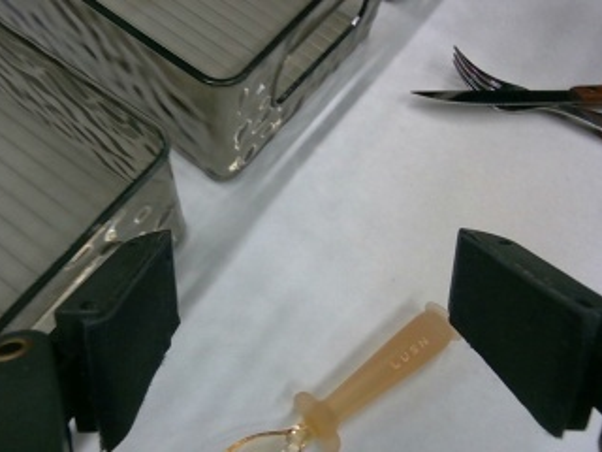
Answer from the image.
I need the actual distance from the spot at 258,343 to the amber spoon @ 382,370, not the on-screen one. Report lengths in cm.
5.6
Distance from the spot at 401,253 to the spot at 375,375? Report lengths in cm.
6.3
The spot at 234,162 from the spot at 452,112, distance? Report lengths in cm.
14.1
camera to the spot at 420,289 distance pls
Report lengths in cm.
20.4
